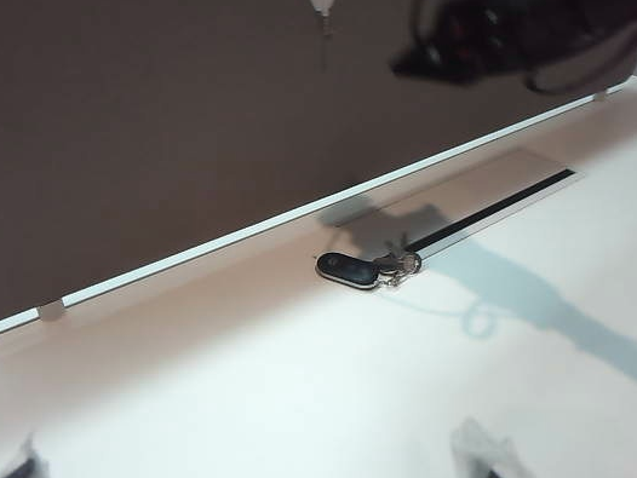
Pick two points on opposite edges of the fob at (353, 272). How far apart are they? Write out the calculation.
Actual span ≈ 6.8 cm
Opposite edges: (318, 262), (377, 279)
Span in pixels = √((377 − 318)² + (279 − 262)²) = 61 px
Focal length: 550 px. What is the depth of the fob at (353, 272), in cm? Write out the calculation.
Distance = focal length × actual span / span in pixels = 550 × 6.8 / 61 = 61.3 cm
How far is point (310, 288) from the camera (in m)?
0.569
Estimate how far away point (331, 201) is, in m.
0.703
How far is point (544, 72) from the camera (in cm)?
85.1
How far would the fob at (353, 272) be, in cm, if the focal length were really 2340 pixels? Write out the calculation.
Distance = focal length × actual span / span in pixels = 2340 × 6.8 / 61 = 260.9 cm
